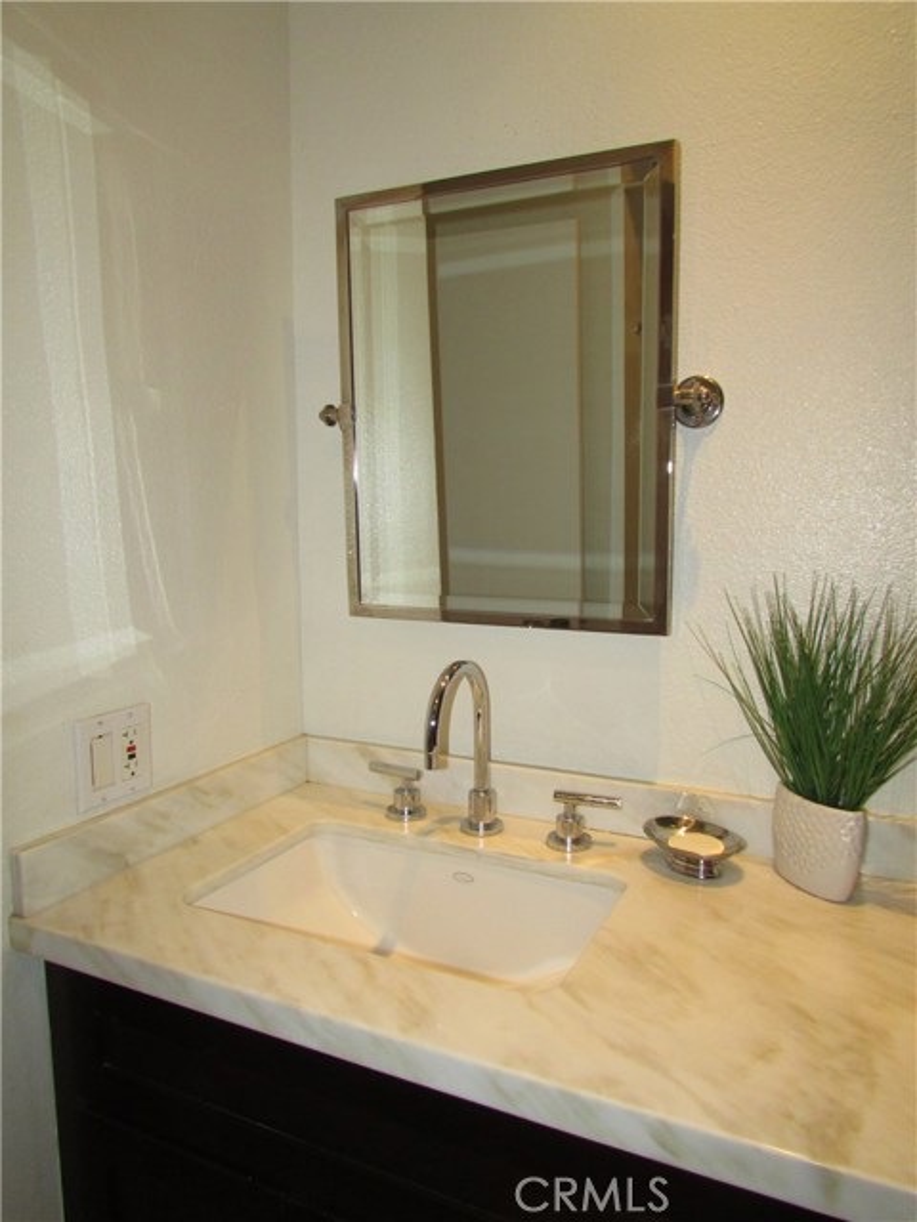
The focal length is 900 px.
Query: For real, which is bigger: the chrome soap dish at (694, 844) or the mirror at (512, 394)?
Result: mirror
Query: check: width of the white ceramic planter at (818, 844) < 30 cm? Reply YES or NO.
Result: YES
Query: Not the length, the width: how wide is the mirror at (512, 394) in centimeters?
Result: 42.8
